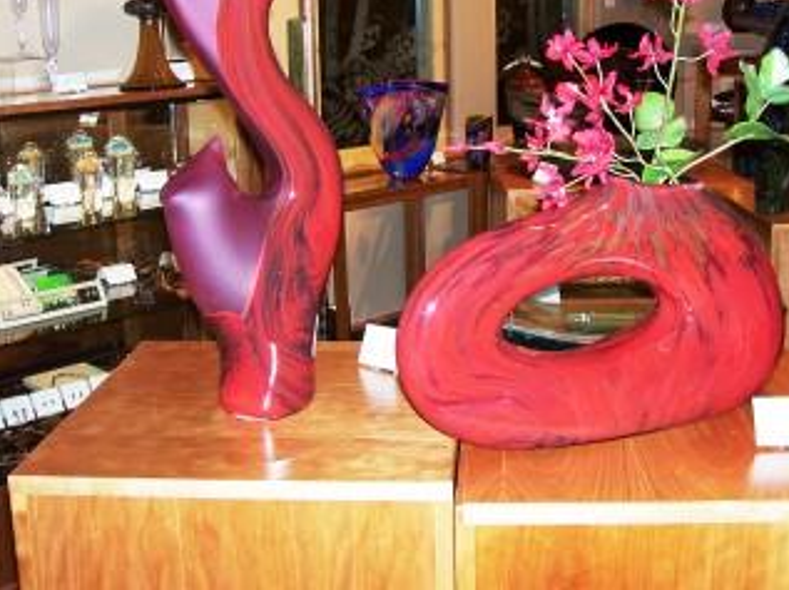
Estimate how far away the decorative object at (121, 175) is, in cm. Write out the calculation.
Edges: (119, 133), (125, 216)
Real span ≈ 20.7 cm
Span in the image = sqrt((125 - 119)^2 + (216 - 133)^2) = 83 px
Focal length ≈ 1090 px
Distance from the camera = focal length * real span / span in the image = 1090 * 20.7 / 83 = 271.8 cm
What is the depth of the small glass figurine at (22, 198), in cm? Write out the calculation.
Edges: (22, 162), (22, 234)
Real span ≈ 15.9 cm
Span in the image = 234 - 162 = 72 px
Distance from the camera = focal length * real span / span in the image = 1090 * 15.9 / 72 = 240.7 cm
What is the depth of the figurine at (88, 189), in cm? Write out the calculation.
Edges: (88, 150), (88, 223)
Real span ≈ 16.4 cm
Span in the image = 223 - 150 = 73 px
Distance from the camera = focal length * real span / span in the image = 1090 * 16.4 / 73 = 244.9 cm
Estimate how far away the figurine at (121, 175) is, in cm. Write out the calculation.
Edges: (119, 133), (125, 216)
Real span ≈ 20.7 cm
Span in the image = sqrt((125 - 119)^2 + (216 - 133)^2) = 83 px
Distance from the camera = focal length * real span / span in the image = 1090 * 20.7 / 83 = 271.8 cm
